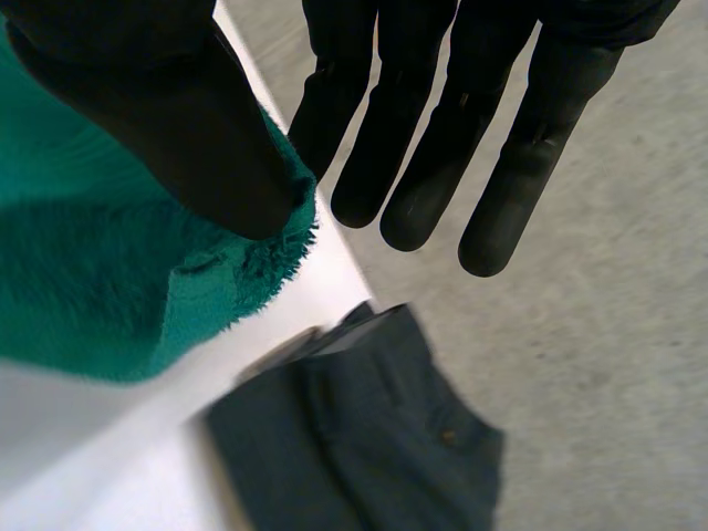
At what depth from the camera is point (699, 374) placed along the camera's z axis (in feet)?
2.02

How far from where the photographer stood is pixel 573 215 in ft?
2.04

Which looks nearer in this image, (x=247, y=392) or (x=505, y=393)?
(x=247, y=392)

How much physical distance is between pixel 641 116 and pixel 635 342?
12.52 inches

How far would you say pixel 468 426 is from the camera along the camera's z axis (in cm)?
41.4

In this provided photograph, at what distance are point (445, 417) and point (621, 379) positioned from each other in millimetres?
415

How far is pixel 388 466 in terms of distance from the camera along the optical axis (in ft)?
0.93

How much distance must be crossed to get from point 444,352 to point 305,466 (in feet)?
1.60

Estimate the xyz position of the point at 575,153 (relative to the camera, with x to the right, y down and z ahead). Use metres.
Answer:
(0.315, -0.152, 0.605)

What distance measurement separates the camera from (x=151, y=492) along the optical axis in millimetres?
286

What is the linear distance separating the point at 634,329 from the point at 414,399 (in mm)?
460

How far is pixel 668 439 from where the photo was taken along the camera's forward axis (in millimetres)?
646

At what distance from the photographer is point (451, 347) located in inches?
28.74

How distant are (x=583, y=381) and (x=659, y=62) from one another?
45.6 cm

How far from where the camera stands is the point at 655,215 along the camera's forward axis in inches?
23.20

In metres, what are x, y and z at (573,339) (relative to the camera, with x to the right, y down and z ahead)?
(0.341, 0.118, 0.661)

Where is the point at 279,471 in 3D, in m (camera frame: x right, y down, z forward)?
(-0.047, 0.138, 0.285)

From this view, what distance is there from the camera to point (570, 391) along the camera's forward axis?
26.76 inches

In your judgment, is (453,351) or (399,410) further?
(453,351)

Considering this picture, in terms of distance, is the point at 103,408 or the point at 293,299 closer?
the point at 103,408

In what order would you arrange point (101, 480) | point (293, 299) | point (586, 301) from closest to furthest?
point (101, 480), point (293, 299), point (586, 301)

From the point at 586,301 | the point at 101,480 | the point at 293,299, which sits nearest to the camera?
the point at 101,480

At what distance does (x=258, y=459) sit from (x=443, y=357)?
0.50m
